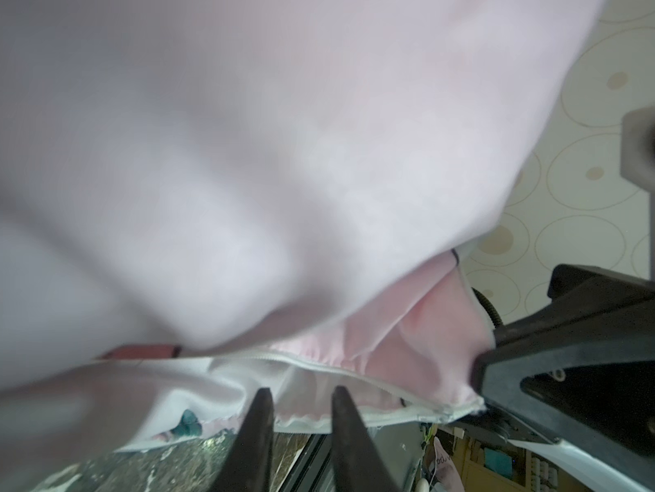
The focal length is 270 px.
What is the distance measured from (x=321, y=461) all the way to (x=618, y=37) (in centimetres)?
57.7

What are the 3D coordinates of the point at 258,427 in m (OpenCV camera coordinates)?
(-0.019, 0.045, 0.073)

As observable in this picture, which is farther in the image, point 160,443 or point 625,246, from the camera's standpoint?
point 625,246

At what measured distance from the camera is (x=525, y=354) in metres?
0.117

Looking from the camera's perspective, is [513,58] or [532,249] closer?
[513,58]

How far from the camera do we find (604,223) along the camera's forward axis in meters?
0.439

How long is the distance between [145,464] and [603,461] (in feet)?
0.607

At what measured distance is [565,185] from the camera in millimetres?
445

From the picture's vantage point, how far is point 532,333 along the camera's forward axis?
0.414 feet

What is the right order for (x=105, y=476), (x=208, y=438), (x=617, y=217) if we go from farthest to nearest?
(x=617, y=217) → (x=208, y=438) → (x=105, y=476)

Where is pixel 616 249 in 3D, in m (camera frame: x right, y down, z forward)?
(0.418, 0.005, 0.443)

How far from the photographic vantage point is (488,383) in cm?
11.9

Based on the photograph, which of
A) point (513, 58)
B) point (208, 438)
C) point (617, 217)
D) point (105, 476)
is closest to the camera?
point (513, 58)

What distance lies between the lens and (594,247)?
45.4cm

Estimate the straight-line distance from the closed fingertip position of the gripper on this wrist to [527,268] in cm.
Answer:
53.0

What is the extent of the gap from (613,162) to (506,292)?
0.748 feet

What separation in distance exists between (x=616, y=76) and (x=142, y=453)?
59.6 cm

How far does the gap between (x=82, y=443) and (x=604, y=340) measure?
0.192m

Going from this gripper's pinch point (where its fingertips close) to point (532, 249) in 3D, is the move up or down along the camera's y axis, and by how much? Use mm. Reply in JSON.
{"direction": "up", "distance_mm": 45}

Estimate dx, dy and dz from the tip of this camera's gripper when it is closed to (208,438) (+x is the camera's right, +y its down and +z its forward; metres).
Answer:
(-0.052, 0.042, 0.040)

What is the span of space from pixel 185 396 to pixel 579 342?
0.520 ft

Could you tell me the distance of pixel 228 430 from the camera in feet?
0.477

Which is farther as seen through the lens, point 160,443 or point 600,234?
point 600,234

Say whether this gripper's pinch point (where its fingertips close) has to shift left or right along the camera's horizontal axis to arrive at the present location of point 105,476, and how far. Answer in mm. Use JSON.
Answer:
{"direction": "left", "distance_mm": 73}

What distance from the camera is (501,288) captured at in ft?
1.732

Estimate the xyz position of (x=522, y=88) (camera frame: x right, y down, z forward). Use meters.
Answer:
(0.040, -0.030, 0.060)

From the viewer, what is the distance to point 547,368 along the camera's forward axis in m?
0.117
